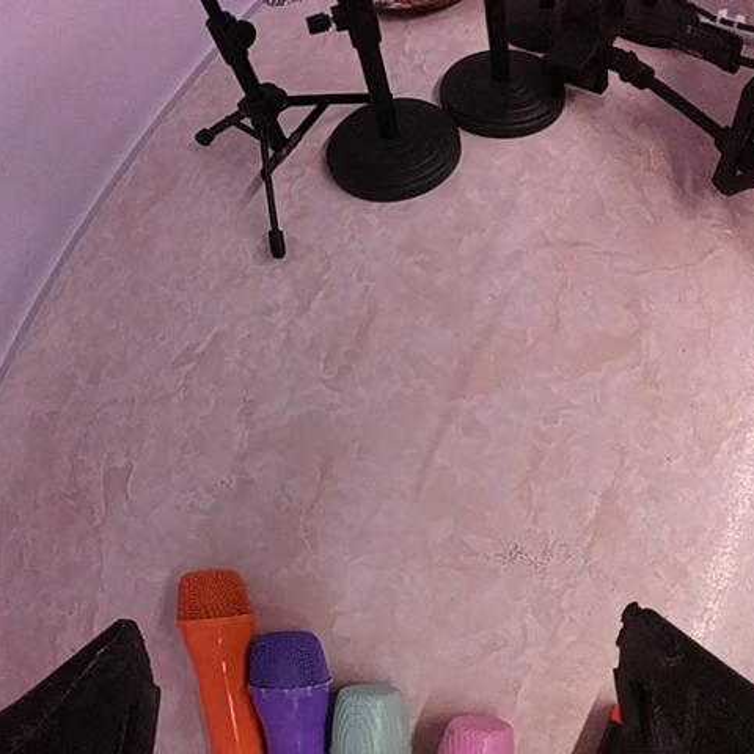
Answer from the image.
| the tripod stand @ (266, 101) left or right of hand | left |
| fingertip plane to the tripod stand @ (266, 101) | 39.2 centimeters |
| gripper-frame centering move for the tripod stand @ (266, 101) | left 8.7 centimeters; up 11.0 centimeters |
